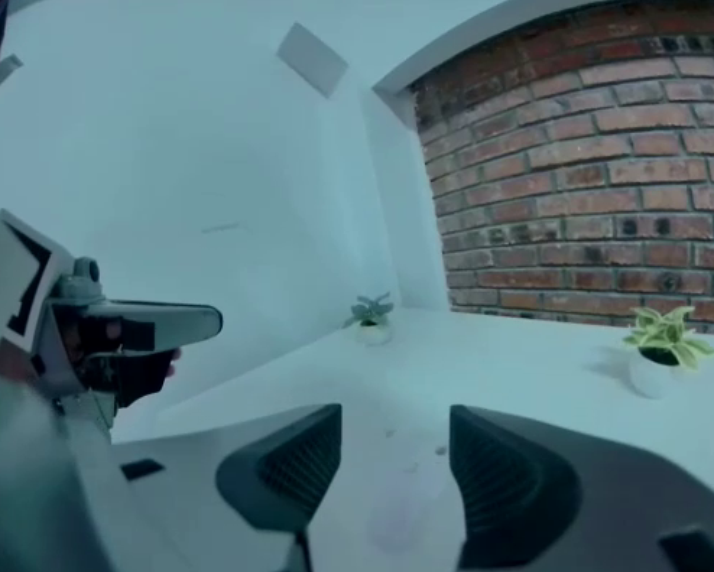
The estimated depth of the surface at <580, 275> from the camera is 345mm.
The camera sees the surface at <229, 311> at a depth of 475mm.
The camera sees the surface at <373, 319> at a depth of 354mm.
The z-distance from the camera to the surface at <402, 120> is 591mm.
The distance from the surface at <580, 275> to the surface at <373, 319> is 482mm.
